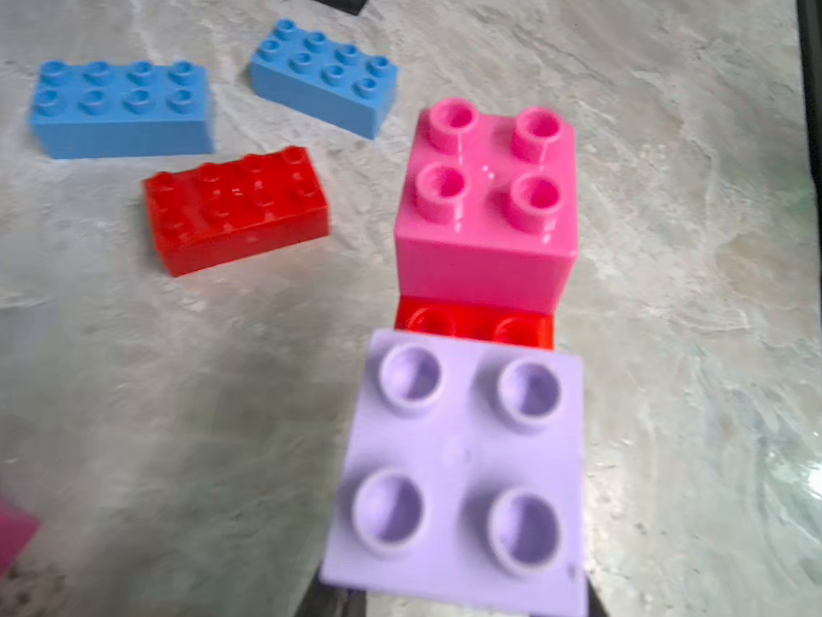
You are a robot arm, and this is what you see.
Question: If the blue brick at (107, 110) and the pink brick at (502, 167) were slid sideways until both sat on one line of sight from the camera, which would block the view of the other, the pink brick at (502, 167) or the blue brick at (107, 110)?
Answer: The pink brick.

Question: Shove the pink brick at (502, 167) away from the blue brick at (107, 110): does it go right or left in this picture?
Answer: Right.

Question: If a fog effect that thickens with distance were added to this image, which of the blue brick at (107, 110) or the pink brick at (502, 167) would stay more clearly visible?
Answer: The pink brick.

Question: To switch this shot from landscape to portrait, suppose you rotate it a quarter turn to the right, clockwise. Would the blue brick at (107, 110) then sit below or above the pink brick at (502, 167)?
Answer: Above.

